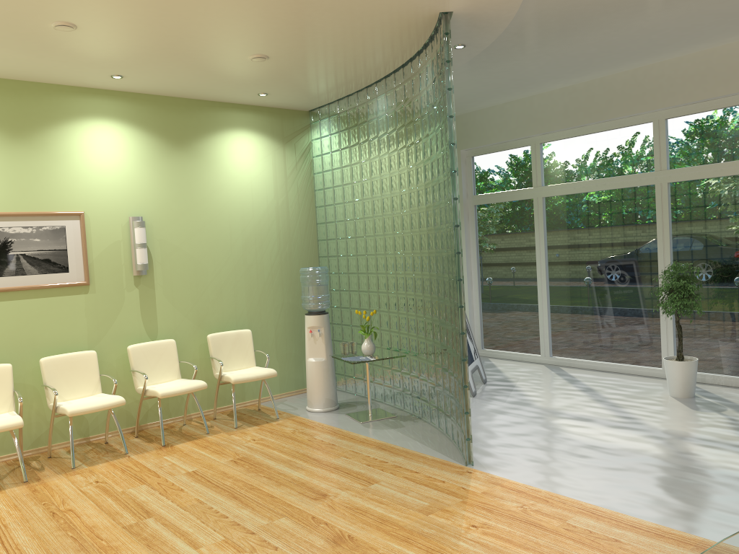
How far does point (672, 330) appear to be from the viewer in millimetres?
7155

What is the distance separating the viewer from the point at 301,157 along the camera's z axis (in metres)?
7.60

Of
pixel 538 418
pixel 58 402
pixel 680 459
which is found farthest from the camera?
pixel 538 418

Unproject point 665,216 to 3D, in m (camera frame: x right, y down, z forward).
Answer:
(3.29, -0.68, 7.12)

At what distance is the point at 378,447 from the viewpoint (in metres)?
5.37

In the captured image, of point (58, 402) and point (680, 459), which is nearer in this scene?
point (680, 459)

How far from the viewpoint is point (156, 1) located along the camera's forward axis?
4134mm

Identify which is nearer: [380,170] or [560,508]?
[560,508]

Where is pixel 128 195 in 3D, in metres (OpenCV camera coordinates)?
(-2.37, -0.81, 6.31)

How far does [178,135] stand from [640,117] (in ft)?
16.7

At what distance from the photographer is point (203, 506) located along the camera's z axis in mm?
4322

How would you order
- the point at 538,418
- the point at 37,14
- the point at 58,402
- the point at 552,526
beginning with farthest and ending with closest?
1. the point at 538,418
2. the point at 58,402
3. the point at 37,14
4. the point at 552,526

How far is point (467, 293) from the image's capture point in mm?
9319

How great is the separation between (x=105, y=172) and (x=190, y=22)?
2.21m

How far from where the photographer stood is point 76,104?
19.7ft

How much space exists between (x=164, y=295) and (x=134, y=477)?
2.09 meters

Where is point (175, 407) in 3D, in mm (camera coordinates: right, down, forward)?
(-2000, 1344, 6605)

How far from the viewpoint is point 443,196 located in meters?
5.14

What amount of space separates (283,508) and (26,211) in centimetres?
362

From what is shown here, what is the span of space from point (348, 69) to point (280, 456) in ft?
11.6

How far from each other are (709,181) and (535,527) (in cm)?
471

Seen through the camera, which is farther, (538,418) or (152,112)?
(152,112)

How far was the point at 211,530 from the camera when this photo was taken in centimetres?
394
